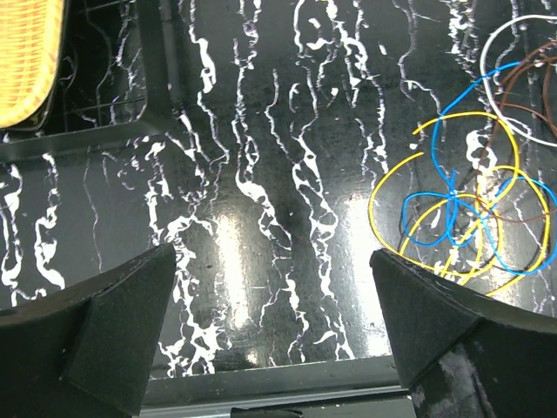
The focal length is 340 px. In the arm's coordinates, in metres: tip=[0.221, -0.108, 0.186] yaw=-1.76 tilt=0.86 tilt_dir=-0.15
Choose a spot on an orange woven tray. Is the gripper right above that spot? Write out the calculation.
Orange woven tray: pixel (30, 22)
Where the gripper would land: (285, 231)
Error right in the image ≈ -0.218 m
Error up in the image ≈ 0.176 m
Image right, in the arm's axes = (cos(yaw), sin(yaw)) = (cos(-1.76), sin(-1.76)) = (-0.188, -0.982)
Image up, in the arm's axes = (-sin(yaw), cos(yaw)) = (0.982, -0.188)
Move = error right × image right + error up × image up = -0.218 × (-0.188, -0.982) + 0.176 × (0.982, -0.188) = (0.214, 0.181) m
New position = tip + move = (0.221, -0.108) + (0.214, 0.181) = (0.435, 0.073) m
Length of the move = √(0.214² + 0.181²) = 0.280 m
Lined up (within 0.02 m)? 0.280 ≥ 0.02, so no
